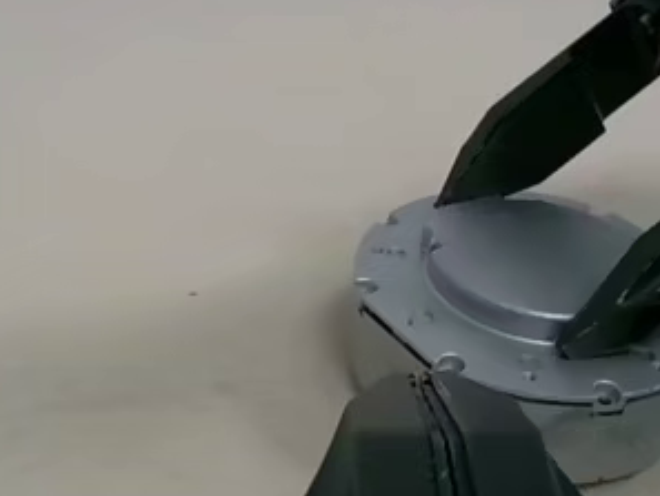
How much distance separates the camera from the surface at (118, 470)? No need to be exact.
7 inches

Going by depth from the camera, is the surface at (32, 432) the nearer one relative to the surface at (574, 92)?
yes

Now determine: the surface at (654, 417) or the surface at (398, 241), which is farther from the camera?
the surface at (398, 241)

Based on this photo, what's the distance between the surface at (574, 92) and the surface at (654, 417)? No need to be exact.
4 inches

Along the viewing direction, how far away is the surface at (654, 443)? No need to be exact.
8 inches

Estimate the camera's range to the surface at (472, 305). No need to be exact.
8 inches

